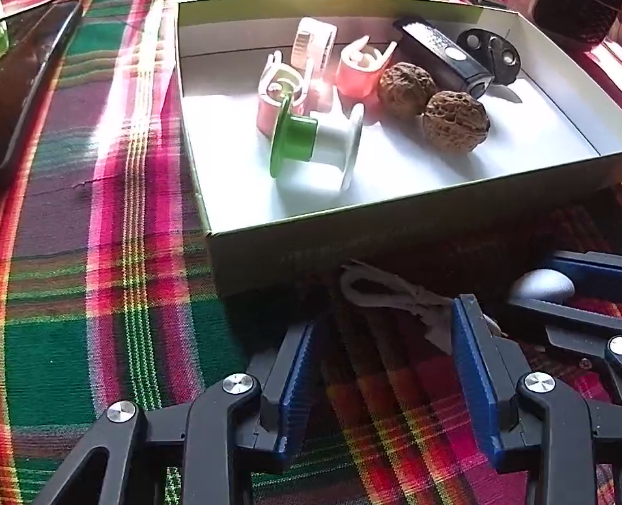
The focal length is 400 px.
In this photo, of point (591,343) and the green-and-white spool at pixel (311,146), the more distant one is the green-and-white spool at pixel (311,146).
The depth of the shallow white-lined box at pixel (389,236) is 13 cm.
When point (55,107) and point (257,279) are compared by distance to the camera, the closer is point (257,279).
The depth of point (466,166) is 18 cm.
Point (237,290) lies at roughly 13 cm from the camera.
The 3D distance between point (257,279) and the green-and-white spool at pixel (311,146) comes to 5 cm.
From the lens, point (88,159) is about 16 cm away.
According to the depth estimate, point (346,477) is 11 cm from the camera.
